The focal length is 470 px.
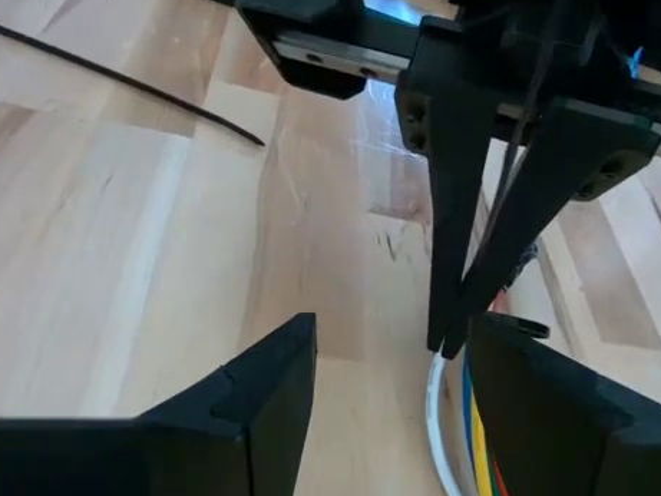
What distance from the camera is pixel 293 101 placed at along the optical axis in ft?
0.910

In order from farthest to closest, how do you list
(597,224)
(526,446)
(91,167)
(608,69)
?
(597,224)
(91,167)
(608,69)
(526,446)

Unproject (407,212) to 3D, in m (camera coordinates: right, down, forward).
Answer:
(0.042, -0.019, 0.248)

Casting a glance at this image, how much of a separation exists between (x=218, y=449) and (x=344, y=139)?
0.237 m

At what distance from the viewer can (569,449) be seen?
0.063m

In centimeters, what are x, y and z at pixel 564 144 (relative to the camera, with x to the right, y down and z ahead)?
(6.2, -2.7, 11.9)

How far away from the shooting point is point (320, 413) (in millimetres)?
171

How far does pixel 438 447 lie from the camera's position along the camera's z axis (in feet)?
0.567

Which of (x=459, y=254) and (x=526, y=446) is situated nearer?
(x=526, y=446)

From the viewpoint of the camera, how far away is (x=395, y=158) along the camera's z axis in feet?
0.894

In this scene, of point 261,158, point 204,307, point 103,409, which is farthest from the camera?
point 261,158

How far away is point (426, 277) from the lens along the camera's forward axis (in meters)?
0.225

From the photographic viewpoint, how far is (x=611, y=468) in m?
0.054

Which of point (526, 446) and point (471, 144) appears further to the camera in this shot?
point (471, 144)

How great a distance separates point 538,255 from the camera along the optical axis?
25.7 cm

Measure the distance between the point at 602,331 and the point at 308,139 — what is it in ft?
0.619

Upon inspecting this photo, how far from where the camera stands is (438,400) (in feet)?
0.613

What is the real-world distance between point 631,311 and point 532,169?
0.588 ft

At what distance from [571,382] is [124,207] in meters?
0.186

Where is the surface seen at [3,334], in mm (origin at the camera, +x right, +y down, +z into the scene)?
(-109, 29, 158)

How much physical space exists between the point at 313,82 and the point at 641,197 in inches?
10.74

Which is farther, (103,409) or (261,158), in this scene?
(261,158)

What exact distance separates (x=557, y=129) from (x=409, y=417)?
0.387 ft
